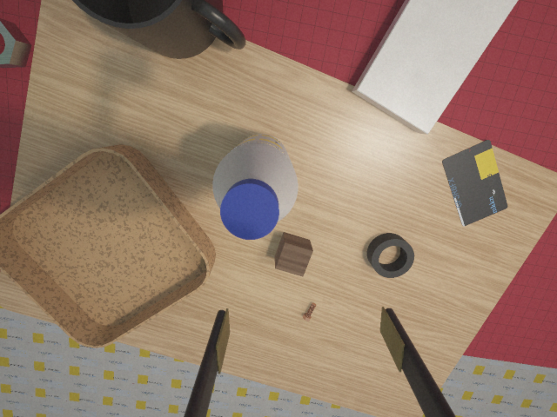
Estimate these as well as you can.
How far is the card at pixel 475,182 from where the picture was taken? about 34.8 centimeters
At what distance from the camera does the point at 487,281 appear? about 38.5 centimeters
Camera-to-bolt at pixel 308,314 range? about 38.6 centimeters
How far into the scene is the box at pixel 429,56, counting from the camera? about 29.2 centimeters
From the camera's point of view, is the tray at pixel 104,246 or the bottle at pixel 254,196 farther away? the tray
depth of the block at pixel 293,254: about 33.4 centimeters
